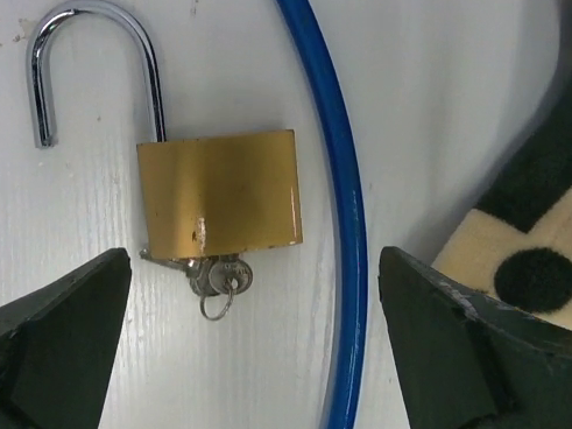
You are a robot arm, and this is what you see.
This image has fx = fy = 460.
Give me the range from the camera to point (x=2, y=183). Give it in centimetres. That's 19 cm.
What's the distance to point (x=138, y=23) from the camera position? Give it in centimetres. Approximately 19 cm.
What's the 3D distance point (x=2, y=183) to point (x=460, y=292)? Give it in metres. Around 0.19 m, point to point.
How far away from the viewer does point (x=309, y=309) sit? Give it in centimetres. About 22 cm from the camera.
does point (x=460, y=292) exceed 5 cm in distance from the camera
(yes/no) yes
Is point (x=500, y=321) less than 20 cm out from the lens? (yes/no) yes
